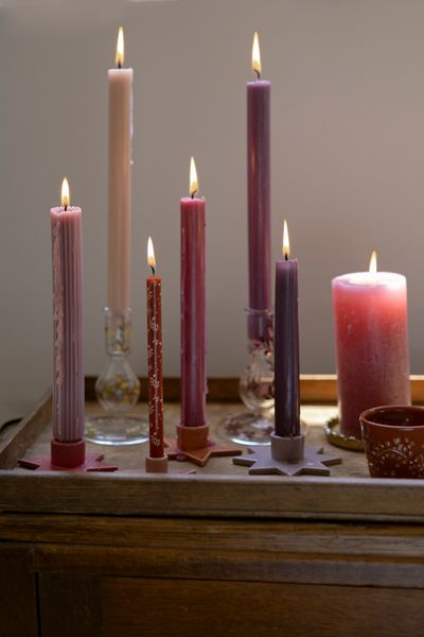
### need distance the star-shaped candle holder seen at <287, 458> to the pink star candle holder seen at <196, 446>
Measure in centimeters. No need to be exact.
About 10 cm

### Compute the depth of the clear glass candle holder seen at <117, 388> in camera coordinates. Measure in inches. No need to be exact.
About 65 in

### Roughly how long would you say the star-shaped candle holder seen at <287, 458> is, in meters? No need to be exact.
About 0.09 m

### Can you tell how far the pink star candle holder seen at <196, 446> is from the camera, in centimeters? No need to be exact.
About 154 cm

